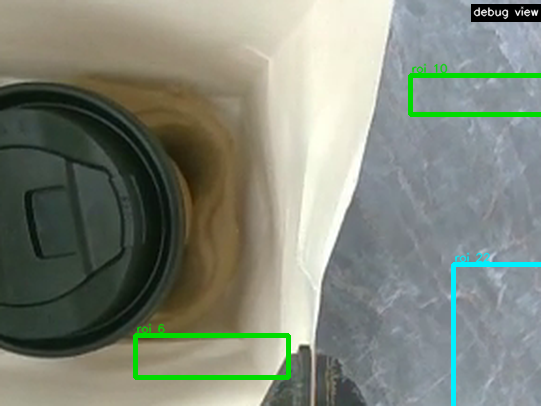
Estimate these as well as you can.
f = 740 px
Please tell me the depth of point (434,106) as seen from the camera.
Maybe 16.5 inches.
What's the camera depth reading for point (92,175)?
Its depth is about 9.1 inches.
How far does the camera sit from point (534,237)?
Somewhere near 16.8 inches.
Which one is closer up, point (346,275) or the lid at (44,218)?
That would be the lid at (44,218).
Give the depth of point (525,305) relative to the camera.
16.5 inches.
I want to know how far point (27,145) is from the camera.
9.0 inches from the camera.
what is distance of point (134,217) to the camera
Depth: 9.1 inches.
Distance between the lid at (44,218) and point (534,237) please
It's about 11.8 inches.
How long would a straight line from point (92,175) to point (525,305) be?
Estimated: 11.2 inches.
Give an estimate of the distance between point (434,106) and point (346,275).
Around 4.4 inches.
